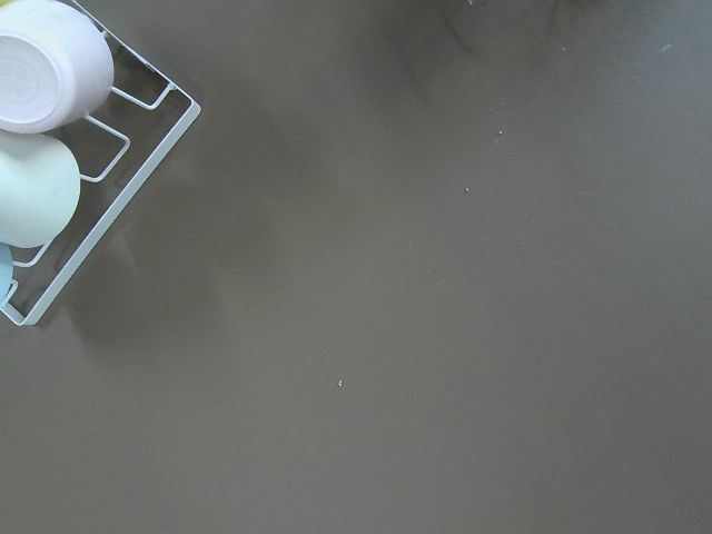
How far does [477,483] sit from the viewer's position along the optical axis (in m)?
0.365

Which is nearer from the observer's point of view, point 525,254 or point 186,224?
point 525,254

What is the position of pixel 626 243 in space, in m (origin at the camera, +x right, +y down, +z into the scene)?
(0.190, -0.018, 0.363)

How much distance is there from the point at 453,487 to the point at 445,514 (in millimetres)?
20

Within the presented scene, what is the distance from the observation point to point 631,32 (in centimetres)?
37.6

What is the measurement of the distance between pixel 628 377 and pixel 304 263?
0.244 m

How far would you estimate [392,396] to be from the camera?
379 millimetres

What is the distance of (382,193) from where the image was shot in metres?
0.392

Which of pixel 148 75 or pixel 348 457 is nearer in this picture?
pixel 348 457

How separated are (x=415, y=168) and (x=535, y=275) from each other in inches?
4.64

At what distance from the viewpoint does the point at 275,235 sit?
40.1 cm

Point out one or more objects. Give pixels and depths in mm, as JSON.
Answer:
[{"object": "cup rack", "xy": [116, 211], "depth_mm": 417}]

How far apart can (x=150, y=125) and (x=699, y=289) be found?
0.429 metres

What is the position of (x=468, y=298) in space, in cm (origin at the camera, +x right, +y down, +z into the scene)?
(8.2, 2.2, 37.7)

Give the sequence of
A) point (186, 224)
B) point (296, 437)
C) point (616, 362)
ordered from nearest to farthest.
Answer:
1. point (616, 362)
2. point (296, 437)
3. point (186, 224)

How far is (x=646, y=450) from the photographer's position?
0.350 m

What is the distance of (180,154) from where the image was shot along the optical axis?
0.417 meters

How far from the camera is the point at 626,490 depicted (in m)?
0.350
